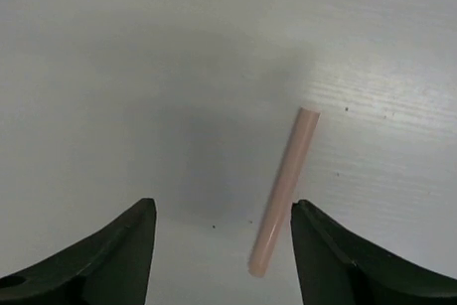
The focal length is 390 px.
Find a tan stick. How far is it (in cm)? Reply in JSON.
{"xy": [280, 200], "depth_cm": 29.3}
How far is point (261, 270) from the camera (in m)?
0.30
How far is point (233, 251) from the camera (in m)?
0.30
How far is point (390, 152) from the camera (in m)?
0.28
